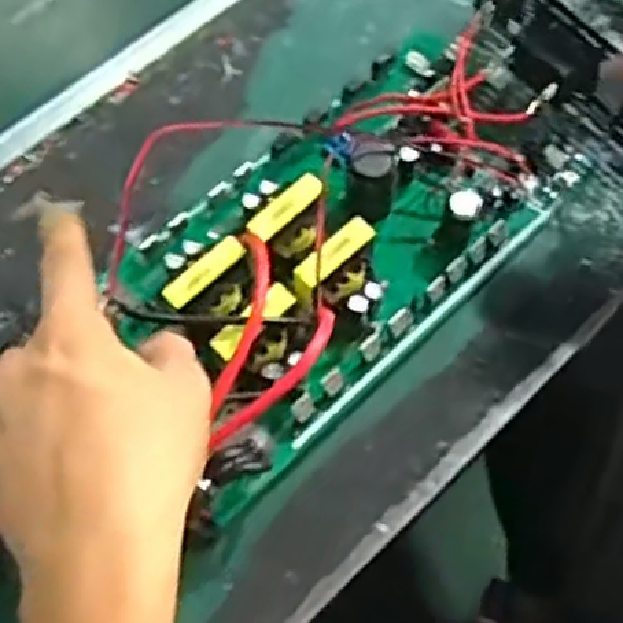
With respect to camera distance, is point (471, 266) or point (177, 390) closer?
point (177, 390)

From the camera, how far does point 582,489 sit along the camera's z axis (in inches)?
22.93

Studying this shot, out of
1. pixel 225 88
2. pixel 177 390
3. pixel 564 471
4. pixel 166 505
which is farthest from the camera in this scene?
pixel 564 471

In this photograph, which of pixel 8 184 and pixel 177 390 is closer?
pixel 177 390

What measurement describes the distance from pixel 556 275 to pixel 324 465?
0.485 feet

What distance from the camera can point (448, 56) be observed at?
0.485 meters

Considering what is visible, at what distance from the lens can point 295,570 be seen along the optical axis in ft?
1.359

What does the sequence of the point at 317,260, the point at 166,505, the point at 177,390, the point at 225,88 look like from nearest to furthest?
the point at 166,505
the point at 177,390
the point at 317,260
the point at 225,88

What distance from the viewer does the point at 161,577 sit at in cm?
30.1

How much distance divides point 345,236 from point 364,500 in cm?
11.9

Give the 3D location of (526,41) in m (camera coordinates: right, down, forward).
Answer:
(0.106, -0.133, 0.440)

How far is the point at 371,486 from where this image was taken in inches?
16.74

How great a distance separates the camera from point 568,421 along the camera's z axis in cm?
59.5

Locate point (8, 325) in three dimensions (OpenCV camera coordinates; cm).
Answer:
(-14.5, 0.6, 45.7)

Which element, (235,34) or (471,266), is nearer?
(471,266)

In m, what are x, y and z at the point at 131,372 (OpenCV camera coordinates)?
(-0.064, 0.021, 0.342)

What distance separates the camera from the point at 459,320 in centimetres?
44.5

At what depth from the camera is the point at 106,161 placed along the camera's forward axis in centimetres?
49.2

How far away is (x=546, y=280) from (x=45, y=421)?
25.0cm

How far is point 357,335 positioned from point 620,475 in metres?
0.237

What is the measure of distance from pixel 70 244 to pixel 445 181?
7.58 inches

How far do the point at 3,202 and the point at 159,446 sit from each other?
215 mm

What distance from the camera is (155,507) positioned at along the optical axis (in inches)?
12.26
